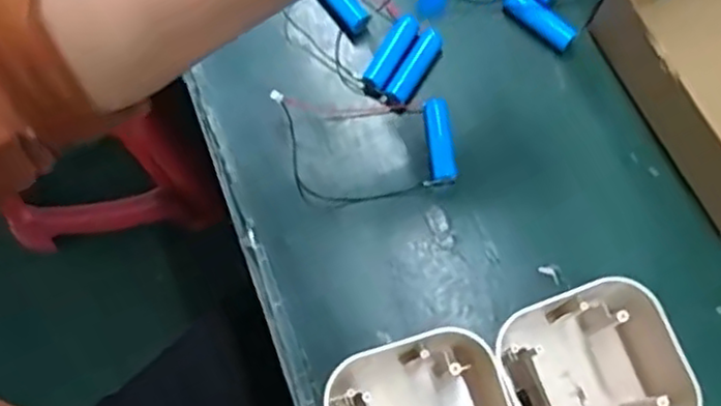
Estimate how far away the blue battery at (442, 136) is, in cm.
43.1
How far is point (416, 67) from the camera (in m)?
0.437
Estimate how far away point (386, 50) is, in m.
0.438
